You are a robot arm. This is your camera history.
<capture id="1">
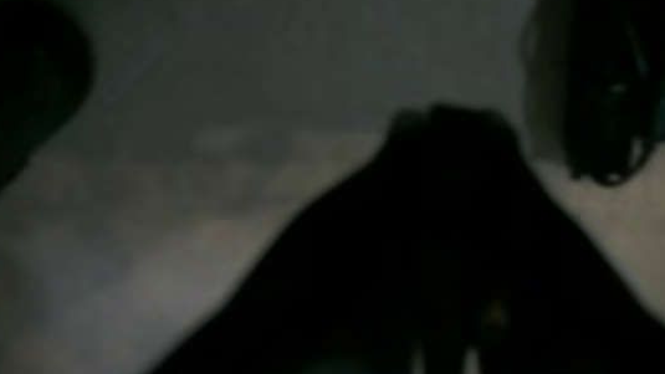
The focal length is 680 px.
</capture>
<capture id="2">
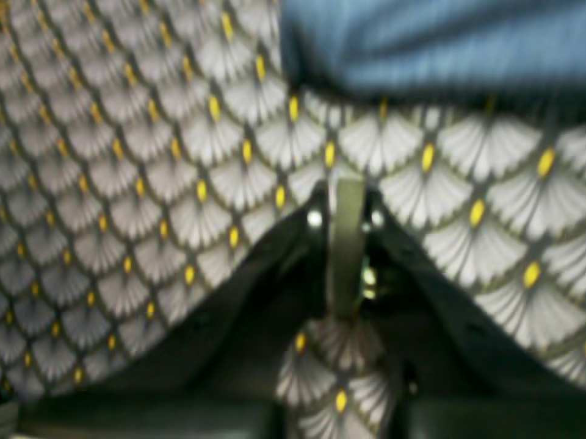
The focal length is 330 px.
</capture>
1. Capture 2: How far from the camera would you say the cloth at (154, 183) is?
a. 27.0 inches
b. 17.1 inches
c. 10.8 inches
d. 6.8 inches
d
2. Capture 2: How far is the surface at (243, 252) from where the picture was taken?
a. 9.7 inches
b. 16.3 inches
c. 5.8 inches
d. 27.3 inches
c
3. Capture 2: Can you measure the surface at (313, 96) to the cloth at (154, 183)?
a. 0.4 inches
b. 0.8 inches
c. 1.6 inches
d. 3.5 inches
d
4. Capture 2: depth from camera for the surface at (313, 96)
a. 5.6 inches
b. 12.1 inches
a
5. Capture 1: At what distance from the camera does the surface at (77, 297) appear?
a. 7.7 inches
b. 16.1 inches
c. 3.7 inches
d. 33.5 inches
d
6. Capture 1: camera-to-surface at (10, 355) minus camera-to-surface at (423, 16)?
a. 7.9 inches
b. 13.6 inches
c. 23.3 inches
b
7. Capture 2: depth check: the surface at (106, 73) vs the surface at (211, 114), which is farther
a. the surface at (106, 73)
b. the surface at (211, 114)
a
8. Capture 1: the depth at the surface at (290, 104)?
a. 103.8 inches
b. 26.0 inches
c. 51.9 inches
b
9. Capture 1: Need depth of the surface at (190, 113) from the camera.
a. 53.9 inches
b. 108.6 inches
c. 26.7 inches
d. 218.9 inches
c
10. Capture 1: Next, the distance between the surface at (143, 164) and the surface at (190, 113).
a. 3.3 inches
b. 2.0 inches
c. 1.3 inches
a
